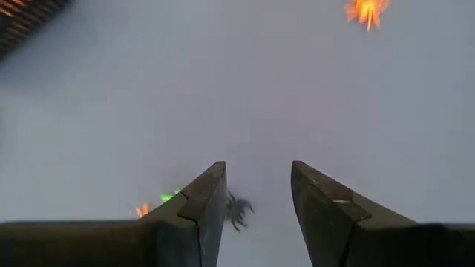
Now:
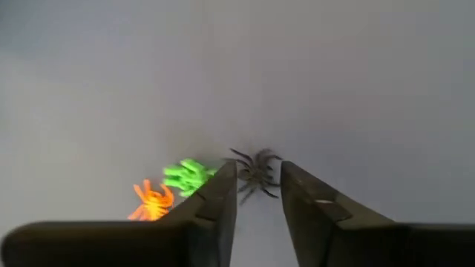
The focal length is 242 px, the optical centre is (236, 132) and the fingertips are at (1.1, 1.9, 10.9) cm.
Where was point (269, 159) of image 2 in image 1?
[244, 207]
